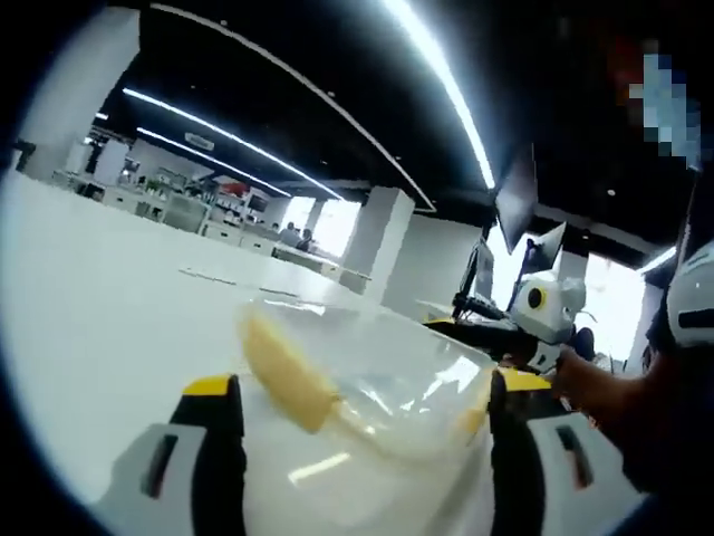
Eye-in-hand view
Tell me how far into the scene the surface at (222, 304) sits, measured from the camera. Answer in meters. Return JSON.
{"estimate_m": 0.291}

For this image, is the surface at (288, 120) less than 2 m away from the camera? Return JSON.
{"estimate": false}

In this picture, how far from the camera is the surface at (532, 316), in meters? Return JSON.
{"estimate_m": 0.214}

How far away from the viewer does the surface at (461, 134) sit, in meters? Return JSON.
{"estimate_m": 2.447}

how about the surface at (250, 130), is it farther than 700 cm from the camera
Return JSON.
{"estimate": false}

